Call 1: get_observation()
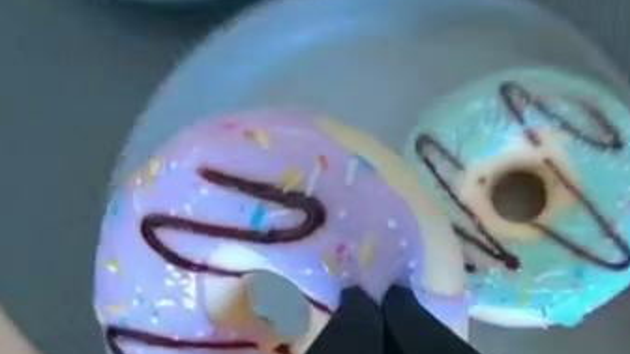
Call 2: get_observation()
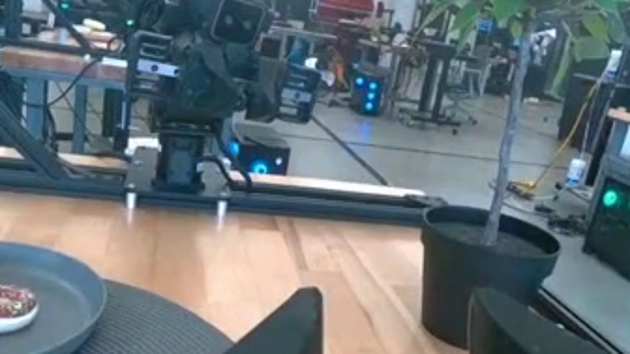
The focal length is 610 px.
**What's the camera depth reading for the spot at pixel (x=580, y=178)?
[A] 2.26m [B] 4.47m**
[B] 4.47m

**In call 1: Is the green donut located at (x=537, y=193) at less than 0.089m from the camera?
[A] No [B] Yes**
[A] No

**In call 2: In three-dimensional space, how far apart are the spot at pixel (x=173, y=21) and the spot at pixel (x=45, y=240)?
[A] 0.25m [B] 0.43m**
[A] 0.25m

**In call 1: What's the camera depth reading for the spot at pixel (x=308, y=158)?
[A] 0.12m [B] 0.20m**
[A] 0.12m

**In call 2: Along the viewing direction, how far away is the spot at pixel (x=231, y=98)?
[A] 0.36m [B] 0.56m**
[B] 0.56m

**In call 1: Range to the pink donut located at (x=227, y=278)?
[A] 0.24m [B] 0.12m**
[B] 0.12m

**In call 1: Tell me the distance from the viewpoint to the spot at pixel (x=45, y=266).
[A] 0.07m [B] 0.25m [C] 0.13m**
[B] 0.25m

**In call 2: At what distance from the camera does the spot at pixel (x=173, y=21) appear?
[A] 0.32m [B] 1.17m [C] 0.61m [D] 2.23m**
[C] 0.61m

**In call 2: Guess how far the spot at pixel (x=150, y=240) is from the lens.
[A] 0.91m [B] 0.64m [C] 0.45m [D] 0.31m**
[B] 0.64m

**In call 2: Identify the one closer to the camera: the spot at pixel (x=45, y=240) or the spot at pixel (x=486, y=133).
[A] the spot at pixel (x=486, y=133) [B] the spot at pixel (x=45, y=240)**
[B] the spot at pixel (x=45, y=240)

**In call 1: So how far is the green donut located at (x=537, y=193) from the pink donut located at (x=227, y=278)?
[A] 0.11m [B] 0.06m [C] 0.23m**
[A] 0.11m

